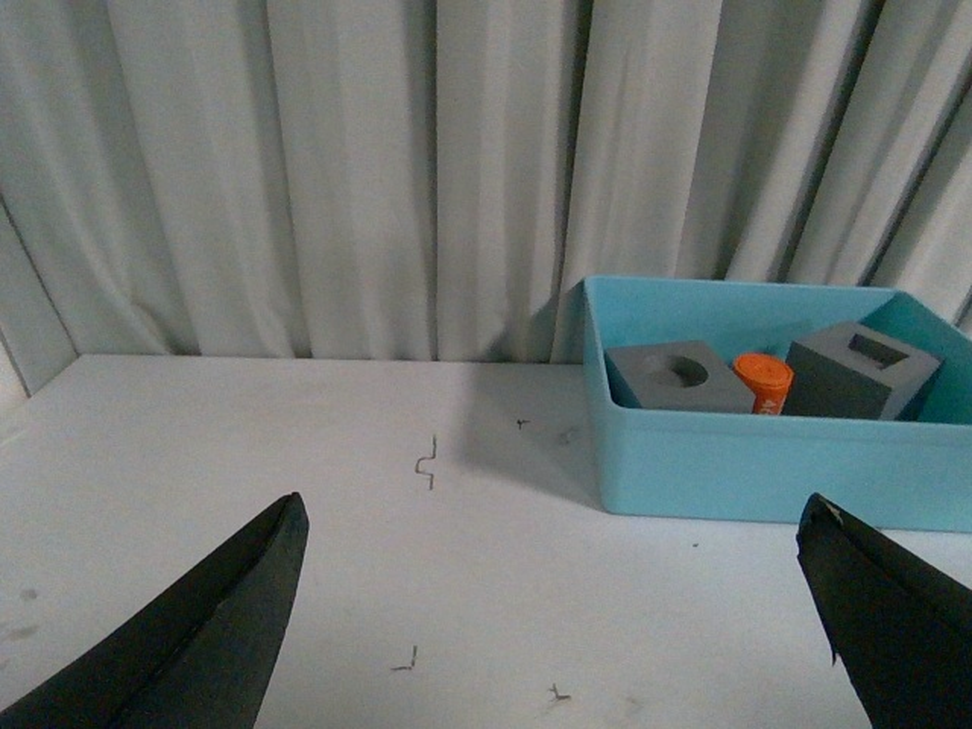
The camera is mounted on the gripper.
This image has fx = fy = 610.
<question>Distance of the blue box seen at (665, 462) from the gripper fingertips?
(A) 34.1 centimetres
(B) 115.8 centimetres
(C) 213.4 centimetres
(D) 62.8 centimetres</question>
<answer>A</answer>
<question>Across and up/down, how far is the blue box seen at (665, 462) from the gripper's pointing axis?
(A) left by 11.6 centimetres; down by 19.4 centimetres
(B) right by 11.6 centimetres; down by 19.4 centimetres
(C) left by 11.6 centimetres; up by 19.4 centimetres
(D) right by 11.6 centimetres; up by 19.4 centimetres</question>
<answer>B</answer>
